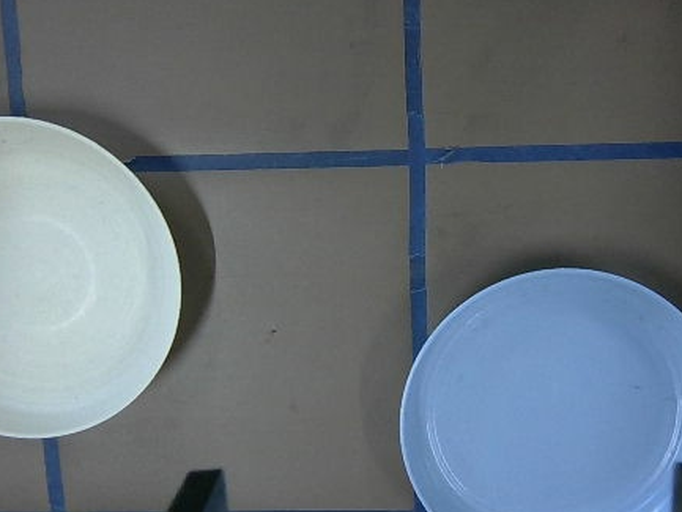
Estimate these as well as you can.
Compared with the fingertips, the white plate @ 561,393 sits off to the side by 10 cm right.
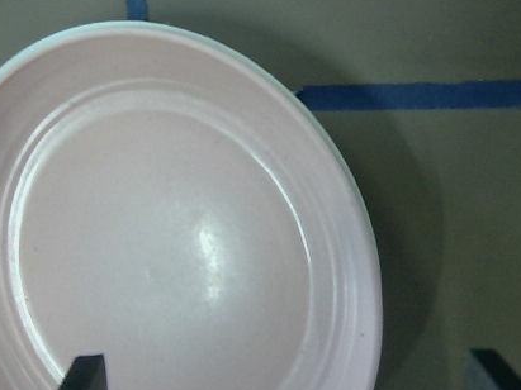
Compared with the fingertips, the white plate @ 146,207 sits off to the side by 5 cm left.
